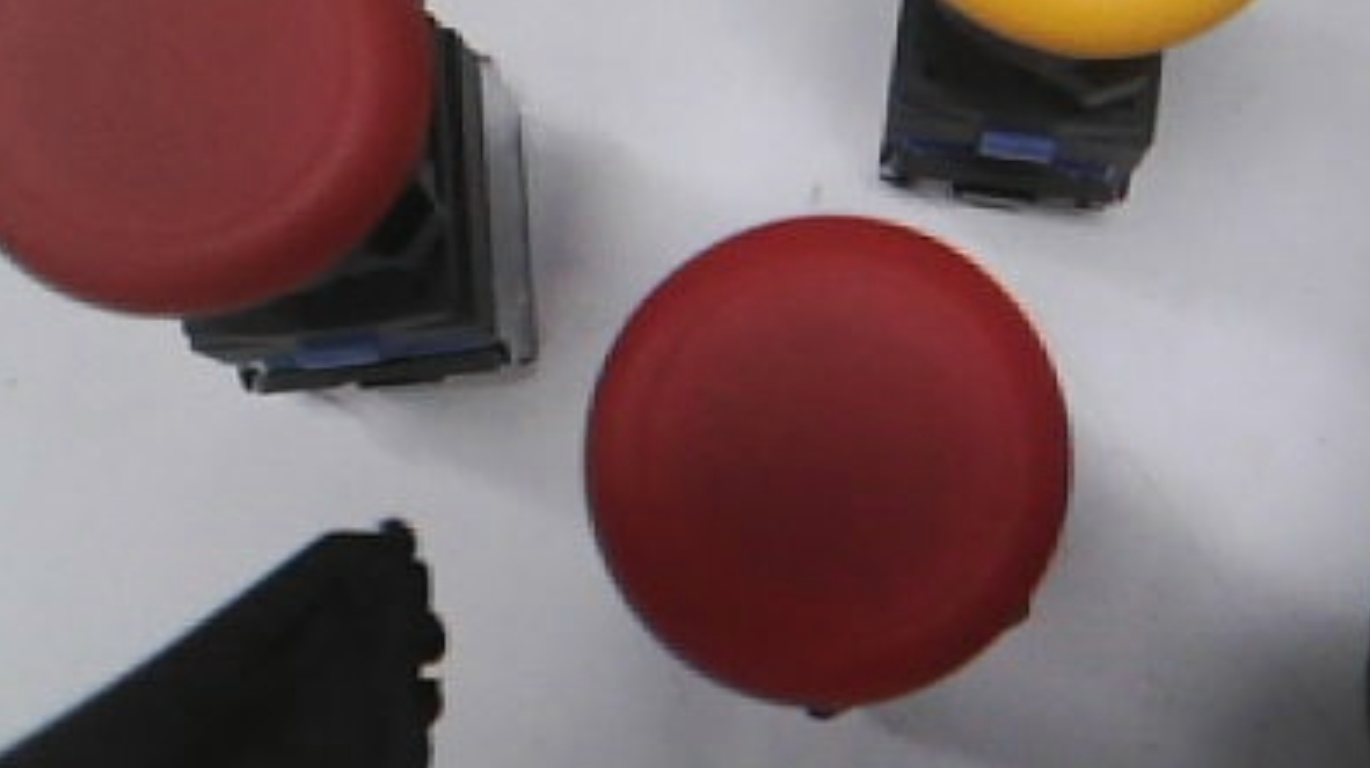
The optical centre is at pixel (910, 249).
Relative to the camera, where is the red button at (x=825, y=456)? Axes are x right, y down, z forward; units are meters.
(-0.007, 0.016, 0.133)

